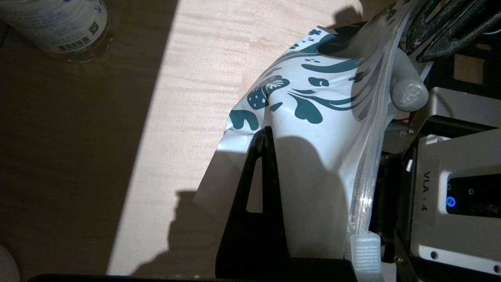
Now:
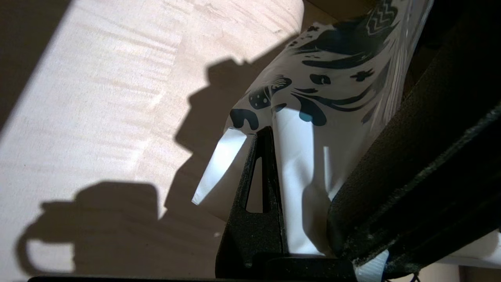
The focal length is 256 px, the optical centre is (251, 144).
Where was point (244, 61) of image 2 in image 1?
hidden
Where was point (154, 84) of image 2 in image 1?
[224, 123]
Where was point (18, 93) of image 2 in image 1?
[136, 150]
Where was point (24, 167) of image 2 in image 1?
[146, 202]
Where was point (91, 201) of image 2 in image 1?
[190, 224]
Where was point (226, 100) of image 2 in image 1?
hidden
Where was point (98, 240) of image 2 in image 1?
[198, 253]
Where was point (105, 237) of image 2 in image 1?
[202, 251]
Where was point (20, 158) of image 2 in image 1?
[143, 196]
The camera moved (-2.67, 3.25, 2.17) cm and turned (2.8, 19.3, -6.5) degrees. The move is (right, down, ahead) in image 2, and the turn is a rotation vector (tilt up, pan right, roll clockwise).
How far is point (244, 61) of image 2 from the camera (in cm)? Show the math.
Same point in image 1: hidden, so can't triangulate
Estimated depth ≈ 25.4 cm
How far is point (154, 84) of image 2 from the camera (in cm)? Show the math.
Same point in image 1: (224, 123)
Lens distortion: small
Without the rotation = (224, 123) rotated by (-2.8, -19.3, 6.5) degrees = (133, 126)
Disparity in y = 126 - 84 = 42 px
Pixels from centre = 126 - 144 = -18 px
Depth = (focal length * move down - pixels from centre * move ahead) / disparity = (256 * 3.25 - (-18) * 2.17) / 42 = (832 - (-39.06)) / 42 = 871.06 / 42 = 20.7 cm
